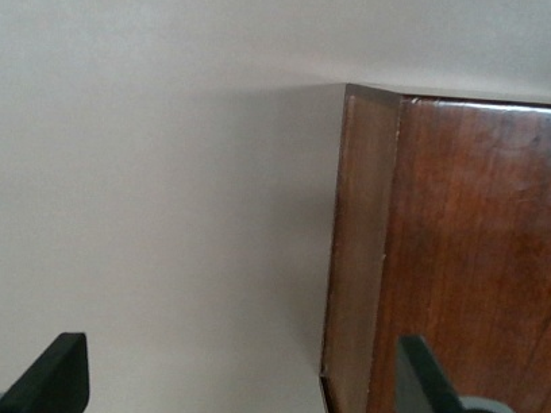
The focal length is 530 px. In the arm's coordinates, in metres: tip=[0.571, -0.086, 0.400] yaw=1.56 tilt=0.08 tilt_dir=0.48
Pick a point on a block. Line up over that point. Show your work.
Block: pixel (523, 234)
Going straight down, the gripper lands at: (251, 165)
Gap right in the picture ~ 0.192 m
Gap up in the picture ~ -0.021 m
Picture right, in the arm's axes = (cos(yaw), sin(yaw)) = (cos(1.56), sin(1.56)) = (0.011, 1.000)
Picture up, in the arm's axes = (-sin(yaw), cos(yaw)) = (-1.000, 0.011)
Move = gap right * picture right + gap up * picture up = 0.192 * (0.011, 1.000) + (-0.021) * (-1.000, 0.011) = (0.023, 0.192) m
Goal = tip + move = (0.571, -0.086) + (0.023, 0.192) = (0.594, 0.106) m
Distance to move = sqrt(0.023**2 + 0.192**2) = 0.193 m
Lined up already (within 0.02 m)? 0.193 >= 0.02, so no
